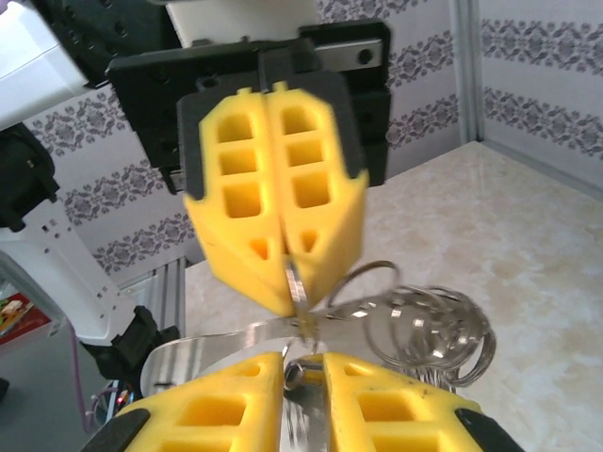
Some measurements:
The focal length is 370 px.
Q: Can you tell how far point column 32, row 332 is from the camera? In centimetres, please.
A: 79.9 cm
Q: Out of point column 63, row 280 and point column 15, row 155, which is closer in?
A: point column 15, row 155
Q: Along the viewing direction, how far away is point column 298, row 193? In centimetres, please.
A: 10.5 cm
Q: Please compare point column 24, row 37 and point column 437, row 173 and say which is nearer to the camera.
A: point column 24, row 37
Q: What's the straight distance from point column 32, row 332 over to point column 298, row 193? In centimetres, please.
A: 93.8 cm
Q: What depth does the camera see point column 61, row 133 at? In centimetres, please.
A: 65.7 cm
